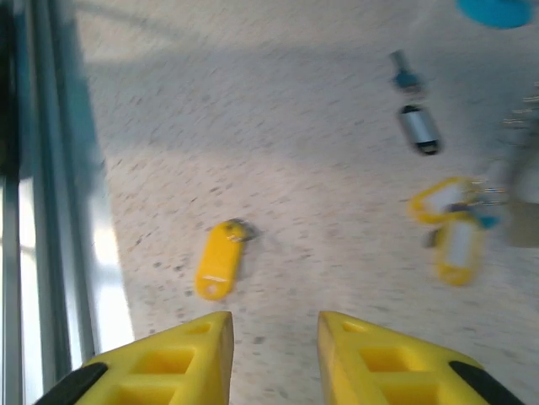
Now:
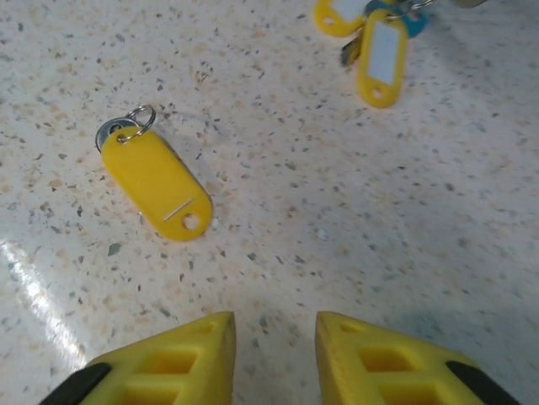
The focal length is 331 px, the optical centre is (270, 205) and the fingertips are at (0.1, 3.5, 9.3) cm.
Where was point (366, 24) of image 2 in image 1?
[449, 220]
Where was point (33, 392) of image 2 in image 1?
out of view
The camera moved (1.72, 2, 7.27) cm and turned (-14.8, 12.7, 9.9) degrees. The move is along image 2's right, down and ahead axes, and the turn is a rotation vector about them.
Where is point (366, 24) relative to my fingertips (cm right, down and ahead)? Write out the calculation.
Same point in image 1: (449, 220)
Lens distortion: small
Corrected for the turn = (449, 220) rotated by (14.8, -12.7, -9.9) degrees = (360, 112)
Disparity in y = 112 − 24 = 88 px
Pixels from centre = 112 − 205 = -93 px
Depth = (focal length × move down − pixels from centre × move ahead) / disparity = (331 × 2 − (-93) × 7.27) / 88 = (662 − (-676.11)) / 88 = 1338.11 / 88 = 15.2 cm
Right of the camera = (x − centre x) × depth / focal length = (366 − 270) × 15.2 / 331 = 4.4 cm
Down from the camera = (y − centre y) × depth / focal length = (24 − 205) × 15.2 / 331 = -8.3 cm
From the fingertips = (right, down, depth) − fingertips = (4.4, -8.3, 15.2) − (0.1, 3.5, 9.3) = (4.3, -11.8, 5.9) cm
Between the fingers? no
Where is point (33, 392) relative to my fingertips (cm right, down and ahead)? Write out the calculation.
Same point in image 1: out of view, so can't triangulate
Depth ≈ 10.0 cm
Right of the camera ≈ -7.3 cm
Down from the camera ≈ 5.7 cm
From the fingertips = (right, down, depth) − fingertips = (-7.3, 5.7, 10.0) − (0.1, 3.5, 9.3) = (-7.4, 2.2, 0.7) cm
Between the fingers? no
